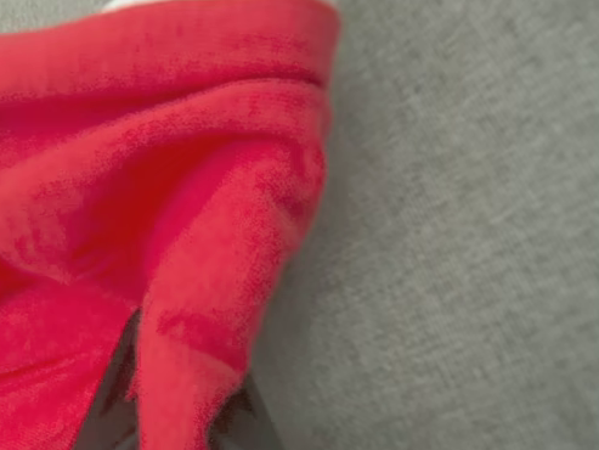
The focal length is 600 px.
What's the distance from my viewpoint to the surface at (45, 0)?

6.2in.

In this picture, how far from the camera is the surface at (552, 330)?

3.1in.

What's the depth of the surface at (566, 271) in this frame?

3.1in.

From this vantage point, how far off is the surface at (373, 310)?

3.5in.

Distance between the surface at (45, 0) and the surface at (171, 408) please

5.2in.

